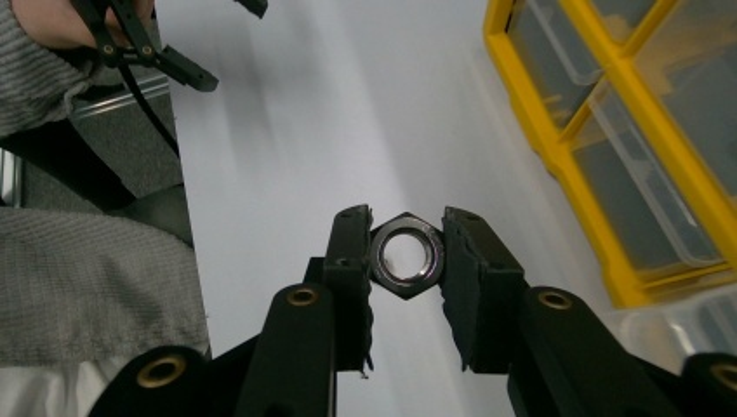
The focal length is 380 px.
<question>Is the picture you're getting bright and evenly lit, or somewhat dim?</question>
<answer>It is somewhat dim, with soft shadows on the table.</answer>
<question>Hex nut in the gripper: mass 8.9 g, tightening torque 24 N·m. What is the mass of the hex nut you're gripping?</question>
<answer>8.9 g</answer>
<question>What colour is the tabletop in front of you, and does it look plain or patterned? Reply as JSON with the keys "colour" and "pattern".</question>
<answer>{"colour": "white", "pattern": "plain"}</answer>
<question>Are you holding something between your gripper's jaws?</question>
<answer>Yes, a metal hex nut is held between the jaws.</answer>
<question>Need the farther of the steel hex nut at pixel column 404, row 256 and the point at pixel column 598, row 216 from the camera. Tell me briefly.</question>
<answer>That would be the point at pixel column 598, row 216.</answer>
<question>Camera-to-surface at column 63, row 112 range, in inches? Roughly is fine. Tell me briefly.</question>
<answer>14 inches, roughly.</answer>
